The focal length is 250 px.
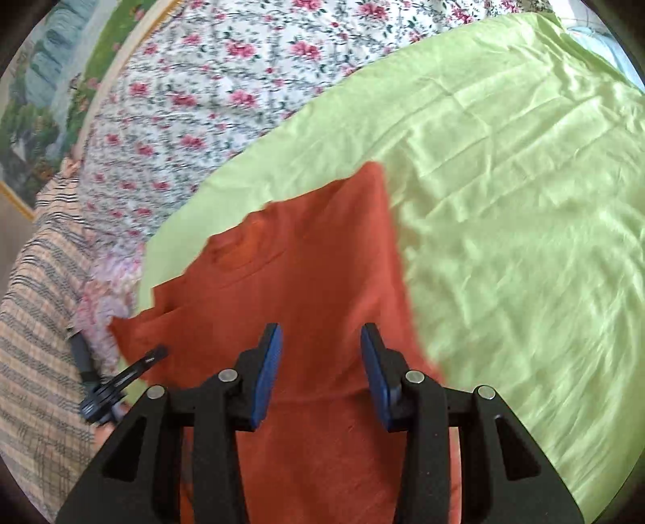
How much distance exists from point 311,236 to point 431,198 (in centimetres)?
13.1

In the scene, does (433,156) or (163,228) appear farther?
(163,228)

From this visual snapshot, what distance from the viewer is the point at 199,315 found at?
0.321 m

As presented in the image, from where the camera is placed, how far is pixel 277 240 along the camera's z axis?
314mm

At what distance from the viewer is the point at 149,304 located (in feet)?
1.696

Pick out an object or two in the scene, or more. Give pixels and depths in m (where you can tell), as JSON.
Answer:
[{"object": "plaid cloth", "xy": [36, 343]}, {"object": "green sheet", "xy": [504, 202], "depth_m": 0.143}, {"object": "sweater", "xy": [302, 262], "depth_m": 0.259}]

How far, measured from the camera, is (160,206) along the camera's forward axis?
0.545 meters

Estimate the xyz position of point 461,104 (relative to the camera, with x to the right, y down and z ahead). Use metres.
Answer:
(0.163, -0.186, 0.205)

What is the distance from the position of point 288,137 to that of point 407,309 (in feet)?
1.151

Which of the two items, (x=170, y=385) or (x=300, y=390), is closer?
(x=300, y=390)

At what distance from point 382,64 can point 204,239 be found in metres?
0.447

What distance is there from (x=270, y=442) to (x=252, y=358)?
5.82 inches

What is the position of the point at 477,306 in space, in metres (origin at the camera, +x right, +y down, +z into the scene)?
(0.098, 0.025, 0.129)

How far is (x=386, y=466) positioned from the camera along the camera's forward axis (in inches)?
4.20

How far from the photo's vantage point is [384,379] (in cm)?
7.8

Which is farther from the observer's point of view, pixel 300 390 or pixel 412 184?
pixel 412 184

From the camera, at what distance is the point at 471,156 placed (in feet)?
0.584

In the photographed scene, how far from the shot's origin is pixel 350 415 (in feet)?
0.465
